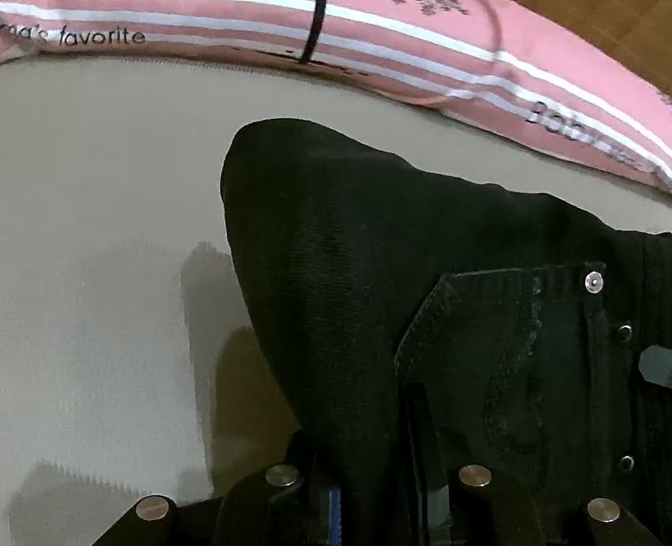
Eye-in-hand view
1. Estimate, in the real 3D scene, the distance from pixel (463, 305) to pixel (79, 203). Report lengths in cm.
The distance from pixel (463, 305) to pixel (79, 203) is 20.3 cm.
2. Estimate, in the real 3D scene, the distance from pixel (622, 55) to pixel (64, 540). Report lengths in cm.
The distance from pixel (622, 55) to pixel (64, 540) is 72.8 cm.
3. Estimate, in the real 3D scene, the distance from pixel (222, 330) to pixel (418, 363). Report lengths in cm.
The distance from pixel (222, 330) to pixel (418, 363) is 10.3 cm.
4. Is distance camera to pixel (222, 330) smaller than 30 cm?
yes
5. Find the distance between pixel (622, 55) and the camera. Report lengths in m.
Looking through the camera, pixel (622, 55) is about 0.432 m away.
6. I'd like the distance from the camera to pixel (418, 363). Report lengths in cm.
The camera is separated from pixel (418, 363) by 13.0 cm.
